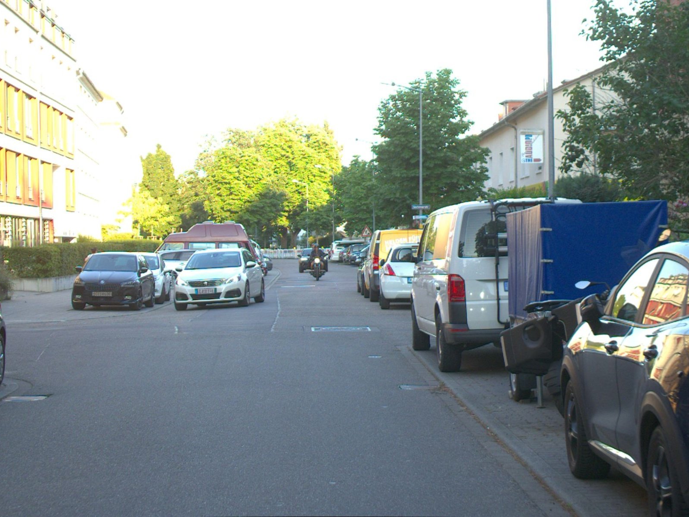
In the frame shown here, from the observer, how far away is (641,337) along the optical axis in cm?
816

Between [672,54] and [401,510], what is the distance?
12835 millimetres

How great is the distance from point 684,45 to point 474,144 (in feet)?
162

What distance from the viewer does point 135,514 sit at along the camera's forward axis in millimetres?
8398

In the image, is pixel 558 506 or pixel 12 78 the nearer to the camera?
pixel 558 506

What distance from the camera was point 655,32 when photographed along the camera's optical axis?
2141 cm

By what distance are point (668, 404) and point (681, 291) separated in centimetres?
87

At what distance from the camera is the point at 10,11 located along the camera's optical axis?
244 ft

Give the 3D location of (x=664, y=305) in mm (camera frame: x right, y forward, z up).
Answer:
(1401, 6487, -205)

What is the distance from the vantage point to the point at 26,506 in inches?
347

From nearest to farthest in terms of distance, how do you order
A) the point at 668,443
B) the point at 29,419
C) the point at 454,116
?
1. the point at 668,443
2. the point at 29,419
3. the point at 454,116

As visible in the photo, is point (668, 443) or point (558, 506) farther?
point (558, 506)

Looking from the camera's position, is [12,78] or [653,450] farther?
[12,78]

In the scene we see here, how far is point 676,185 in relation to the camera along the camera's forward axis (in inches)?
851

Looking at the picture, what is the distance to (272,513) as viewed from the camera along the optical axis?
8.47m

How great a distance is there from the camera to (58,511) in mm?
8642

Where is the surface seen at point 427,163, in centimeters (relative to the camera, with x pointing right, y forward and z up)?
(385, 6860, 440)

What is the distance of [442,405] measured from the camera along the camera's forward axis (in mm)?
14374

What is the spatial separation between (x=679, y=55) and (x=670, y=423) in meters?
14.6

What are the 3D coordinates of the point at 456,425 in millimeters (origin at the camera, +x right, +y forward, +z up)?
(967, 12762, -1431)

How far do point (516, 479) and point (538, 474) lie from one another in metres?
0.28

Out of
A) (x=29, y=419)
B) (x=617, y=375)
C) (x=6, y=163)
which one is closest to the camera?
(x=617, y=375)

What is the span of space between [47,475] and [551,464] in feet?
11.5
